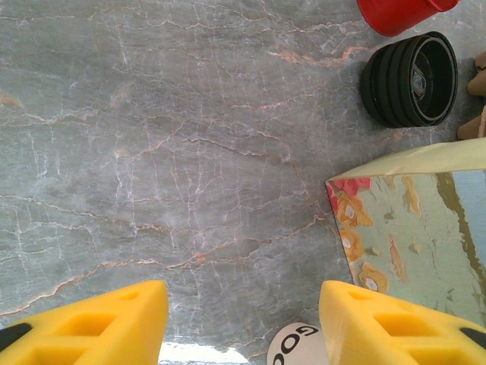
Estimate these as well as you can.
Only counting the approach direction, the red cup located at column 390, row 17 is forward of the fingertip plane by 299 mm.
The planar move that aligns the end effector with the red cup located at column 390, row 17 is 158 mm to the right and 94 mm up.
